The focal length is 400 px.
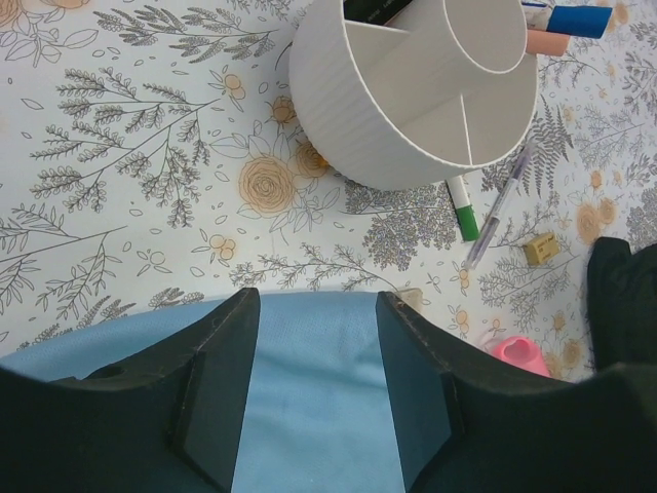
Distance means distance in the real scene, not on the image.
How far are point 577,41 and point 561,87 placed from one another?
7.1cm

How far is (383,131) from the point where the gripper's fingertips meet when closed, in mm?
105

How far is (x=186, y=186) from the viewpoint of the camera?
248mm

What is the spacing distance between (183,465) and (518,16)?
261 millimetres

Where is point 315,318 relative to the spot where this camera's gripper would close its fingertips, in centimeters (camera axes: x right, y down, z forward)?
(-0.2, 2.3, 9.5)

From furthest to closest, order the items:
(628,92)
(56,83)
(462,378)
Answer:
(628,92) → (56,83) → (462,378)

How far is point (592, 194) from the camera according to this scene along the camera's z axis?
1.452 ft

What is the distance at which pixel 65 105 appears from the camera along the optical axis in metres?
0.22

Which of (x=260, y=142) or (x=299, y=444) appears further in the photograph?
(x=260, y=142)

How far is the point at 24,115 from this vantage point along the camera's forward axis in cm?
21.3

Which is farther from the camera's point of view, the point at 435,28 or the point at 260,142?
the point at 260,142

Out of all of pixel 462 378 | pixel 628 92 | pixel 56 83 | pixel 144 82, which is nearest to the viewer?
pixel 462 378

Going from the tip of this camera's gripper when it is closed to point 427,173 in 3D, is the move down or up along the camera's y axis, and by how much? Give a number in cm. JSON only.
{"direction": "up", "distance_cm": 6.3}

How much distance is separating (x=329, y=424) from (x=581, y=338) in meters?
0.31

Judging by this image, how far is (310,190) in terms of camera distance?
28.6 cm

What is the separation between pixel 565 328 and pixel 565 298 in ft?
0.10

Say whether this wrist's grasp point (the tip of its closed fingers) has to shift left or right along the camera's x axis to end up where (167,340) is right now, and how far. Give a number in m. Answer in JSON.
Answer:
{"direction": "left", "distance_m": 0.035}

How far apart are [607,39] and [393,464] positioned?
53.8 cm

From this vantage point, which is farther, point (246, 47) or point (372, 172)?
point (246, 47)

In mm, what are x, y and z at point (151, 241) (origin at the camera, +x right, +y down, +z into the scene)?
(-100, -5, 237)

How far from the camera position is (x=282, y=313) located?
0.24m

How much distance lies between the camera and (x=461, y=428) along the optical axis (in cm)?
6.3

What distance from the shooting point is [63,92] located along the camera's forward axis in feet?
0.73

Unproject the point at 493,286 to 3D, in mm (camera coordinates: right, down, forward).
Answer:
(156, 32, 361)

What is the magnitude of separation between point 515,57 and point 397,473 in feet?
0.89

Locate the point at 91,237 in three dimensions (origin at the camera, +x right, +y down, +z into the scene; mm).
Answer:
(-128, -7, 223)

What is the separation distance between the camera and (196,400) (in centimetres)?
7.8
